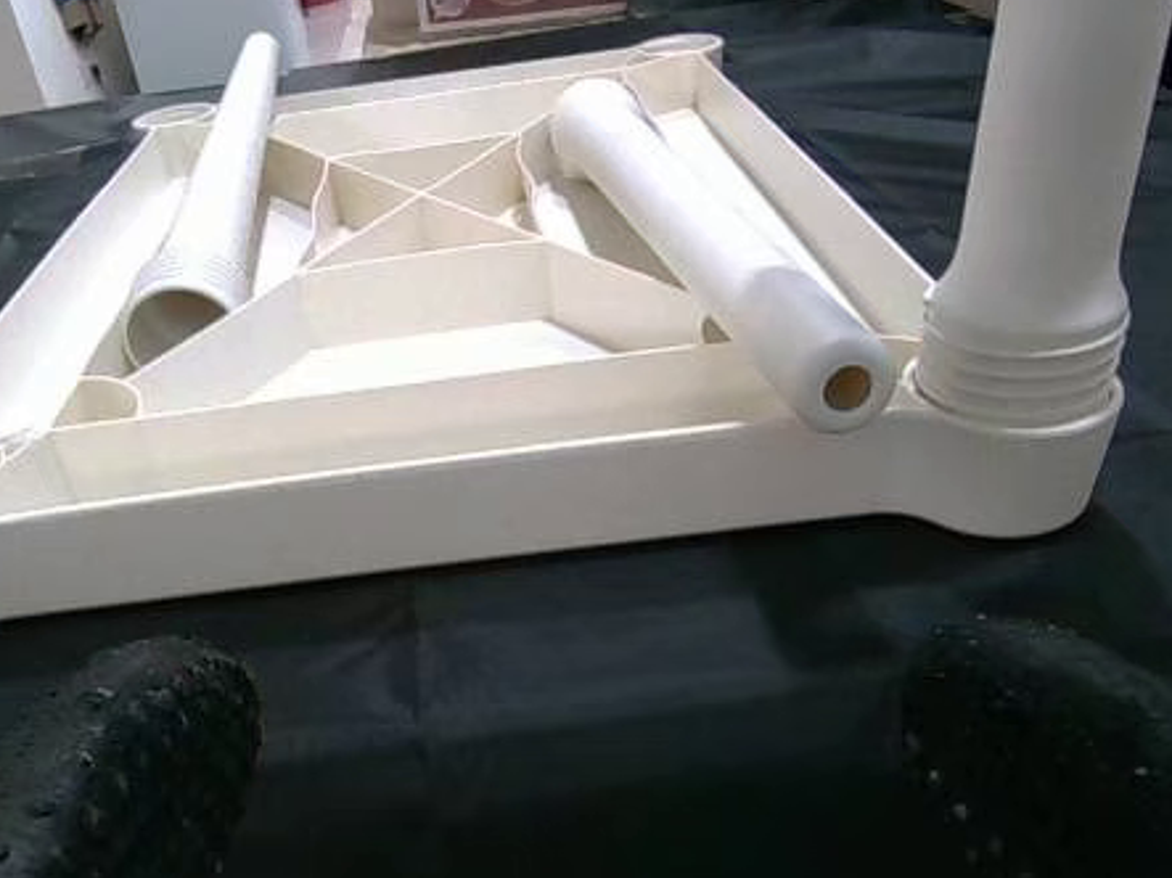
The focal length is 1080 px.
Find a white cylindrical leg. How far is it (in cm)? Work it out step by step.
Position in the image: (1025, 318)
Edge pixels: (974, 164), (1130, 189)
Span in the image = sqrt((1130 - 974)^2 + (189 - 164)^2) = 158 px
Real span: about 3.5 cm
Depth = focal length * real span / span in the image = 1080 * 3.5 / 158 = 23.9 cm
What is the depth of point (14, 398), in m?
0.396
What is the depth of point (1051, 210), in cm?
24.7
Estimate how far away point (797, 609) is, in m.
0.284
